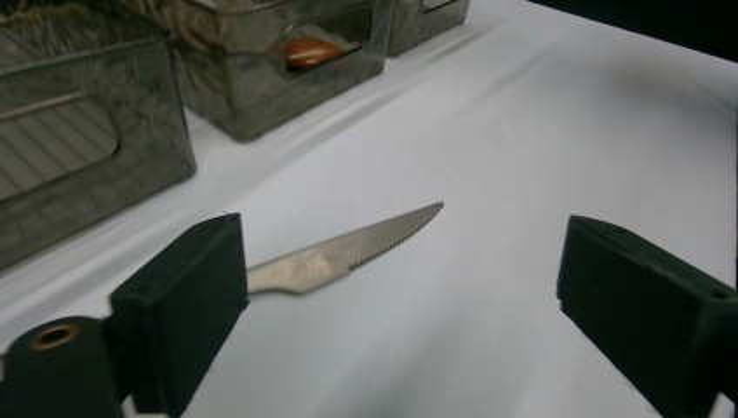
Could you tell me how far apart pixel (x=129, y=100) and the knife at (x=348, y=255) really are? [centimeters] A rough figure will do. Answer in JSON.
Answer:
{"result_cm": 12}
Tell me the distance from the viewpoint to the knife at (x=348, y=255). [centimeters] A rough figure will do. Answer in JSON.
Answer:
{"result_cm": 19}
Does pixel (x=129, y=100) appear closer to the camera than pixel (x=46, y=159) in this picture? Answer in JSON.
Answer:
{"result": true}
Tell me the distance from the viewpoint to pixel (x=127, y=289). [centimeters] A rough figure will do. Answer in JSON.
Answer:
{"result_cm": 6}
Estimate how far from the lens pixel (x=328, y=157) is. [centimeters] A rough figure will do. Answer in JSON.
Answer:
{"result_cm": 24}
